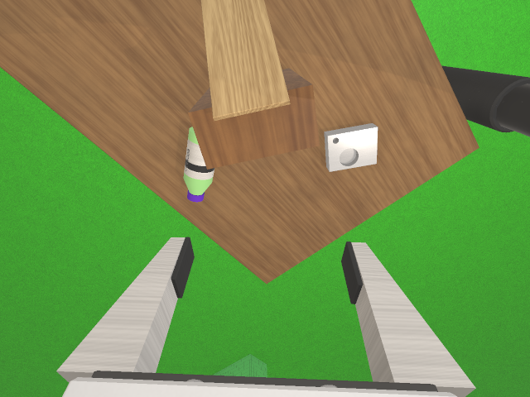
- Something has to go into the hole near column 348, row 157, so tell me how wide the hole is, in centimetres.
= 3.4
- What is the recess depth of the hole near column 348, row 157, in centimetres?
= 1.2
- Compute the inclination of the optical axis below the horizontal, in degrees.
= 60
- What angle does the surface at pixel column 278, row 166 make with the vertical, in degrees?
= 90
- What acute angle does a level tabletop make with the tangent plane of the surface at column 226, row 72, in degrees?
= 54
